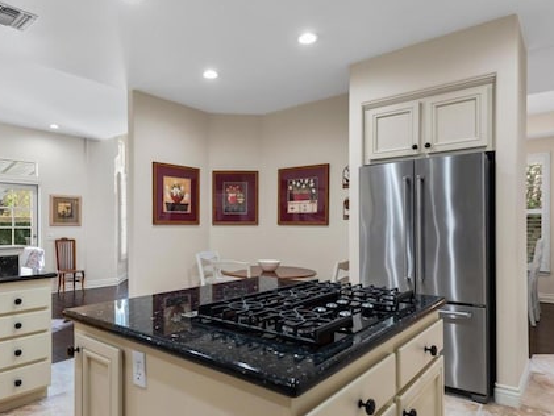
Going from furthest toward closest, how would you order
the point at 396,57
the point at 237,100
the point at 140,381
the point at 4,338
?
the point at 237,100, the point at 396,57, the point at 4,338, the point at 140,381

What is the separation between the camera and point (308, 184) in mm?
4688

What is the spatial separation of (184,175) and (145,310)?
129 inches

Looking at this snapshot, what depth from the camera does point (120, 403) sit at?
1165mm

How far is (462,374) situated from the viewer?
2835 mm

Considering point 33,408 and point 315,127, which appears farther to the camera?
point 315,127

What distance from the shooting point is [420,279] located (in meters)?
2.92

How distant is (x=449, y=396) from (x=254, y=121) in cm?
370

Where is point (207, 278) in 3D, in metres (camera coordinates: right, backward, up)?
(-0.86, -4.52, -0.86)

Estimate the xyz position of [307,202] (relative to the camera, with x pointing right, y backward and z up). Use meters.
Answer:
(0.34, -4.70, 0.06)

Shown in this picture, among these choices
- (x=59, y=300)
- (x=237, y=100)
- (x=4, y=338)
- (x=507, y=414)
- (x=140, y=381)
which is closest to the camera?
(x=140, y=381)

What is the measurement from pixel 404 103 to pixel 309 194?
1693 millimetres

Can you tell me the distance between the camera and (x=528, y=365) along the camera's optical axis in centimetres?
337

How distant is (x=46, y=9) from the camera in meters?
2.45

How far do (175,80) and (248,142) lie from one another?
4.72 ft

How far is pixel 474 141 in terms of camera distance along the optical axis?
2937 millimetres

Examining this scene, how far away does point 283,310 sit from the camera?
136 cm

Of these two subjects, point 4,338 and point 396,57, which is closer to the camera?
point 4,338

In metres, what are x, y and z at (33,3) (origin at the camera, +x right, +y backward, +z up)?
(-1.56, -2.37, 1.31)

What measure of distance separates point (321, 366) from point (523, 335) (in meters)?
2.76

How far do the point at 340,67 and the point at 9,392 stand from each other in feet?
12.0

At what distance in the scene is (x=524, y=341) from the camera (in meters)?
3.08
